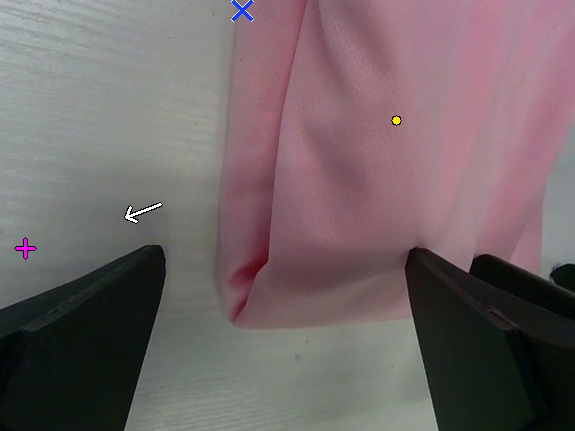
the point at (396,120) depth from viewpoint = 12.4 cm.
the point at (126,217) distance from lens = 14.5 cm.
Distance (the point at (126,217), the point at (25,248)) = 3.0 cm.
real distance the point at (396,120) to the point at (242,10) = 6.5 cm.
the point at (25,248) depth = 13.5 cm.
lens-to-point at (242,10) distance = 14.5 cm.
